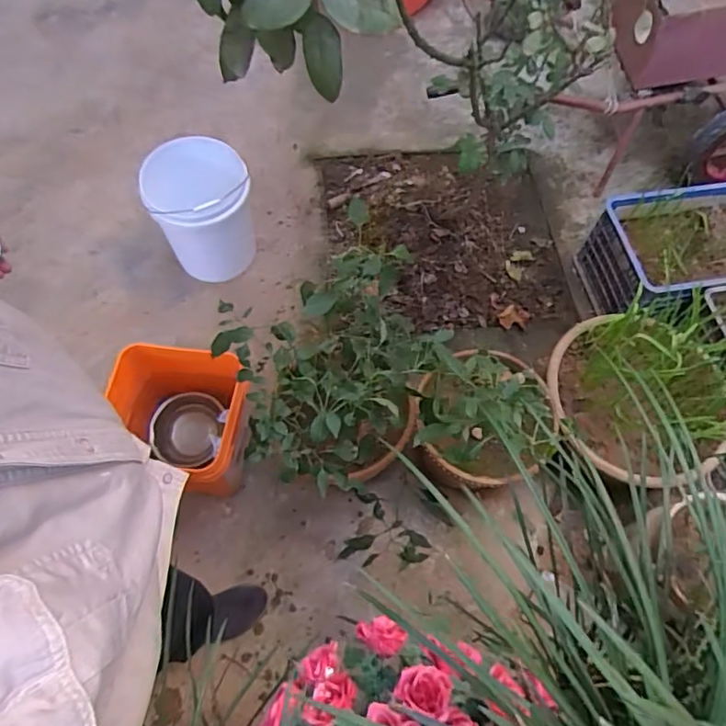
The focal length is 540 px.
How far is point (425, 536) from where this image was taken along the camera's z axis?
1415 mm

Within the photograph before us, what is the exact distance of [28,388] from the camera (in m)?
0.35

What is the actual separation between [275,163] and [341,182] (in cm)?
26.5

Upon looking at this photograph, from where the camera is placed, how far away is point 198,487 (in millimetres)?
1453

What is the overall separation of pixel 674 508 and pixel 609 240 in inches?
32.09

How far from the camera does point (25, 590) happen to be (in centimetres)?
26.1

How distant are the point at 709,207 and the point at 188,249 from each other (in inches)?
64.77

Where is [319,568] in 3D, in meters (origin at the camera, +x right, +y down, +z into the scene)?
(-0.114, 0.538, 1.404)

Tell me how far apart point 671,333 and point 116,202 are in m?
1.84

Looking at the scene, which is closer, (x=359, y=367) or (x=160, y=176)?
(x=359, y=367)

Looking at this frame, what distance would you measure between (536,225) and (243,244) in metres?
1.00

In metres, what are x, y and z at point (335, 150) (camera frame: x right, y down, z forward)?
(-0.102, -0.797, 2.009)

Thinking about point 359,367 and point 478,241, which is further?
point 478,241

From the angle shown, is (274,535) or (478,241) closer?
(274,535)

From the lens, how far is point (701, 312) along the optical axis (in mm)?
1294

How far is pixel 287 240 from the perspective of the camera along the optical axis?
1840 millimetres

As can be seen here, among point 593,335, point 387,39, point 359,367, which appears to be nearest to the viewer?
point 359,367

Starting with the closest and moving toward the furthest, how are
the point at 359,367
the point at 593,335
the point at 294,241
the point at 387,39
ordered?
the point at 359,367, the point at 593,335, the point at 294,241, the point at 387,39

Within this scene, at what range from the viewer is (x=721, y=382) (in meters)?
1.23

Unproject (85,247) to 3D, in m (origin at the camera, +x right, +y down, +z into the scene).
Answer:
(-0.980, -0.406, 1.890)

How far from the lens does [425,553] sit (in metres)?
1.39

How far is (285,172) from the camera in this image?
1.98m

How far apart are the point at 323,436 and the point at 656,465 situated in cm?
84.9
